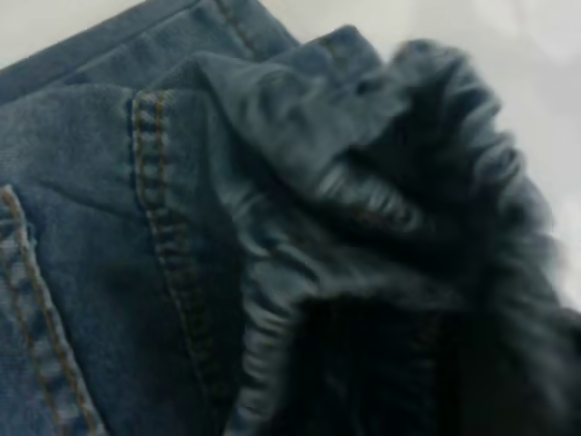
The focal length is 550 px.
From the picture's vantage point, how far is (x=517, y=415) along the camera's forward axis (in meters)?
0.087

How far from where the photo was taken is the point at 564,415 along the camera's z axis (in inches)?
4.06
